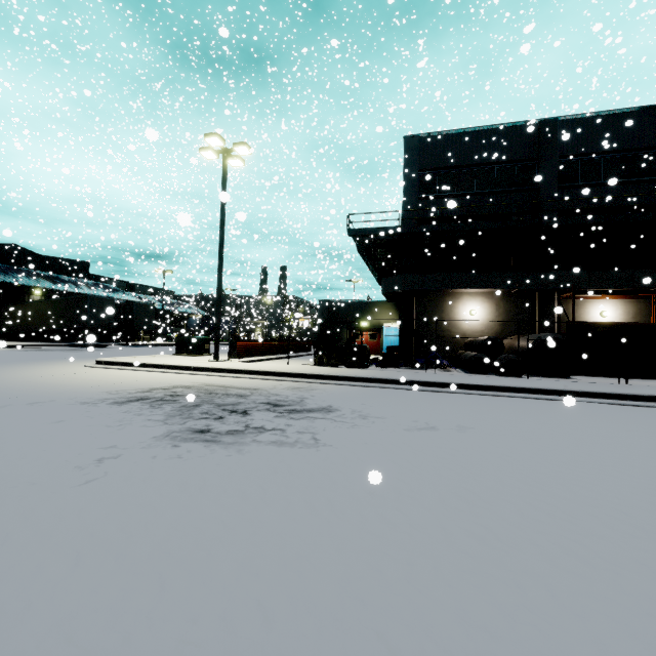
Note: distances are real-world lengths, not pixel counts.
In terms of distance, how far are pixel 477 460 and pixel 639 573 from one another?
1978mm

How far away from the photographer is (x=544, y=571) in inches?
82.8

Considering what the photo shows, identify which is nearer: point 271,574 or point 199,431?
point 271,574

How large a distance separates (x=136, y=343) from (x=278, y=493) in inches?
1487

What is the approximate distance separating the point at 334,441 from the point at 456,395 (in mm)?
5825

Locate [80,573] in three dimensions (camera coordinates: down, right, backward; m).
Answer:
(1.47, -1.48, -1.96)

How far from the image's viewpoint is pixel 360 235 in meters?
19.4

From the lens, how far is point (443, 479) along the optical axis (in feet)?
11.4

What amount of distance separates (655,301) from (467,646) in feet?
79.5

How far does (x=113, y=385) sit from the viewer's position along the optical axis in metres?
8.88

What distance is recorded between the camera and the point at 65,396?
7242 mm

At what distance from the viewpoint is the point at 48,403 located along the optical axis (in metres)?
6.47

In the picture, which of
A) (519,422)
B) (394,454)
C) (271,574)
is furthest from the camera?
(519,422)

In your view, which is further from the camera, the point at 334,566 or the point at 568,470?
the point at 568,470

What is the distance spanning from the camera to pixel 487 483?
3406mm

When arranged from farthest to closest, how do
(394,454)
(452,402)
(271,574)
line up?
(452,402) → (394,454) → (271,574)

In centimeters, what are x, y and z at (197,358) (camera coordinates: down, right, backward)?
(154, -667, -1675)

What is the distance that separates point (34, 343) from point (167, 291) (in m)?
46.9

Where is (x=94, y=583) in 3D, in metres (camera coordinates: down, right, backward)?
(1.47, -1.34, -1.88)

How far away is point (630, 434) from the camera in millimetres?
5641

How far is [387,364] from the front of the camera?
17953mm

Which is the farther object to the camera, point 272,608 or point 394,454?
point 394,454

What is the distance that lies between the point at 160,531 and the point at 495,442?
4468 mm
